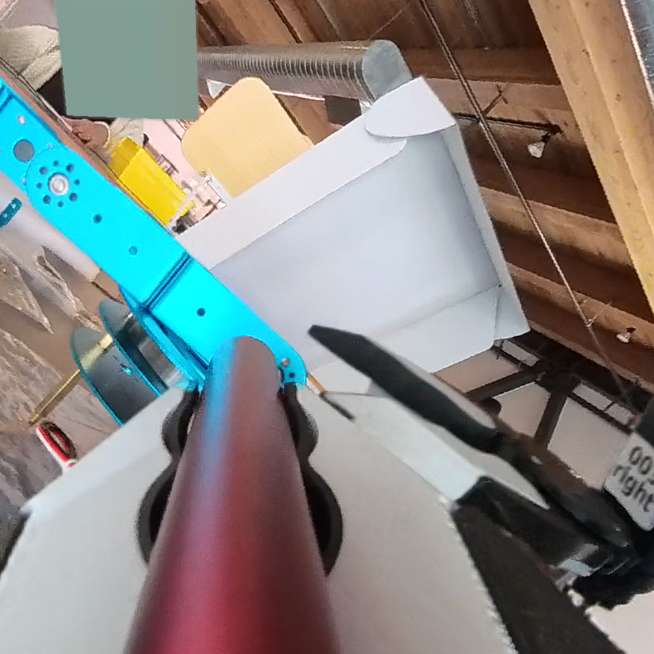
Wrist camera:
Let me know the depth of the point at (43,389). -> approx. 0.286 m
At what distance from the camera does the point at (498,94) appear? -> approx. 5.058 m
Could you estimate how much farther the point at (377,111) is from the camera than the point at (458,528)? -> approx. 0.504 m
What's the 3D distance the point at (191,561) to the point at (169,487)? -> approx. 0.028 m
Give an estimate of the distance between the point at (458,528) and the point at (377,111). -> approx. 0.546 m
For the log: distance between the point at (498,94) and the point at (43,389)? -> approx. 5.212 m
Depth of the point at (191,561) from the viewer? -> approx. 0.066 m
